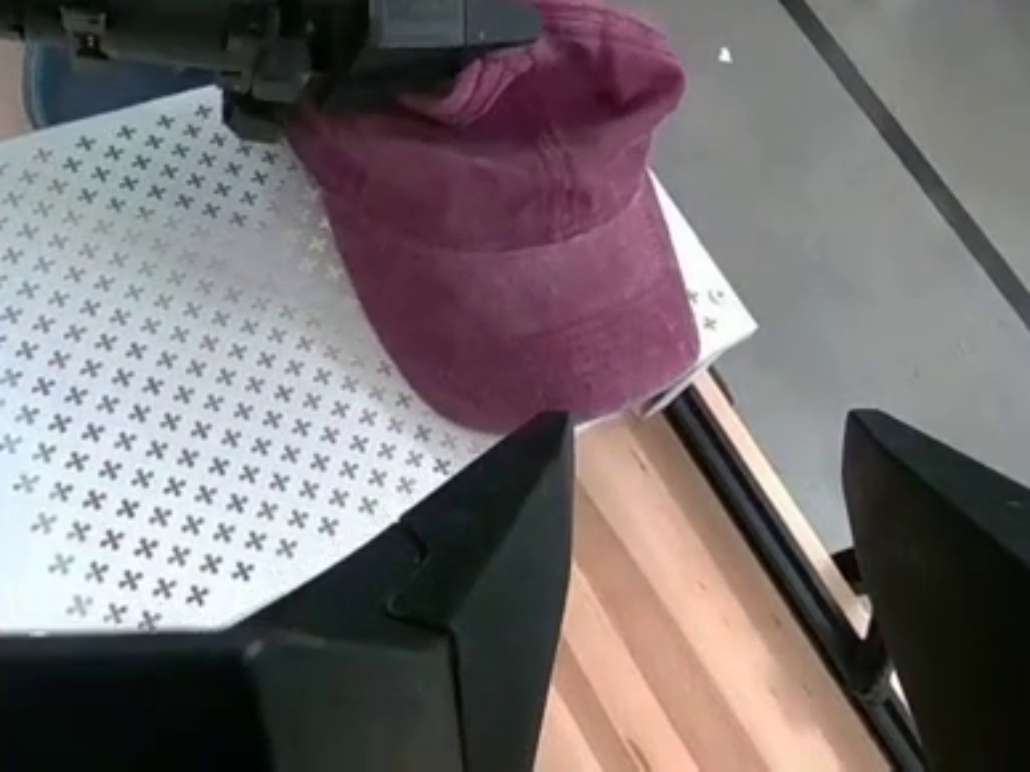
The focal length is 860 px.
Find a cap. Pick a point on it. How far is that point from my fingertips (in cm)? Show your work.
Where the fingertips would meet: at (723, 442), depth ≈ 10.9 cm
Cap: at (505, 216), depth ≈ 33.9 cm
Forward = object depth − fingertip depth = 33.9 − 10.9 = 23.0 cm
Right of the fingertips ≈ -6.4 cm
Down from the fingertips ≈ -5.0 cm
Distance = √(forward² + right² + down²) = √(23.0² + (-6.4)² + (-5.0)²) = 24.4 cm
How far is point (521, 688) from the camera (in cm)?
7.6
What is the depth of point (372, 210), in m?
0.342
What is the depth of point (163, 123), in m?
0.373
